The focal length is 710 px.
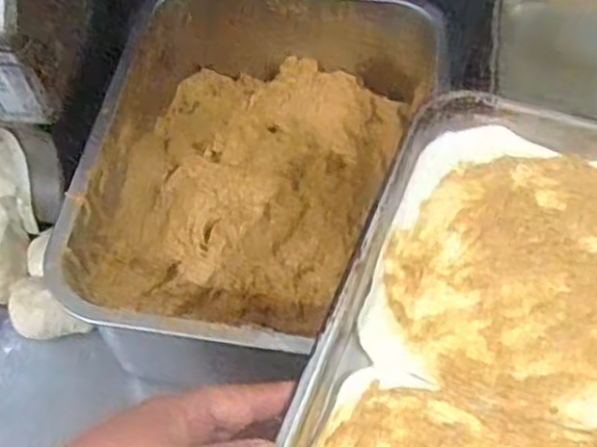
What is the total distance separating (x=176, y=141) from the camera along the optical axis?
63.3cm

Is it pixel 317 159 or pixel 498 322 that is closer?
pixel 498 322

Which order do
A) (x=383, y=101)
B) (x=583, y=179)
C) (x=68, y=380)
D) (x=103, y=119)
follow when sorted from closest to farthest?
(x=583, y=179)
(x=103, y=119)
(x=68, y=380)
(x=383, y=101)

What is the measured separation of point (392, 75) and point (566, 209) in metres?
0.269

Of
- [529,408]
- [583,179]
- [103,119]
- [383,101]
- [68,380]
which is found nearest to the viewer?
[529,408]

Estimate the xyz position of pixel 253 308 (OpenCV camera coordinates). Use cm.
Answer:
(-3.4, 6.3, 52.4)

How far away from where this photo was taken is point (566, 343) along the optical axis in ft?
1.297

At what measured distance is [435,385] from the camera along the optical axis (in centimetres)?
37.5

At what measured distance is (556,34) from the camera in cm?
59.6

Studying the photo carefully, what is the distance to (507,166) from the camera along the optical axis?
0.465m

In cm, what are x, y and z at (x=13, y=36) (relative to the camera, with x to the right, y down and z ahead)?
(-18.1, -11.9, 43.7)

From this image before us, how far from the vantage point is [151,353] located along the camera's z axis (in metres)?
0.575

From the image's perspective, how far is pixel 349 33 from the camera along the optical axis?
0.666 metres

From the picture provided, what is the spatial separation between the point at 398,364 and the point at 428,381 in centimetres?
1.7

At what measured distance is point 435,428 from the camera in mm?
362

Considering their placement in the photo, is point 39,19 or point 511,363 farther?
point 39,19

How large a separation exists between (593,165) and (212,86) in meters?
0.368

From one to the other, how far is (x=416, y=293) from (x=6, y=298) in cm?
37.3

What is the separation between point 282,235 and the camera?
1.788ft

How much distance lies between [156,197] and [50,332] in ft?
0.481

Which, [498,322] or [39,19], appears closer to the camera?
[498,322]

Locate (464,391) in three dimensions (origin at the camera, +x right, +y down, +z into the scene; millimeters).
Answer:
(84, 86, 374)

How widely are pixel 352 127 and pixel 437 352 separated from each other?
31.9cm
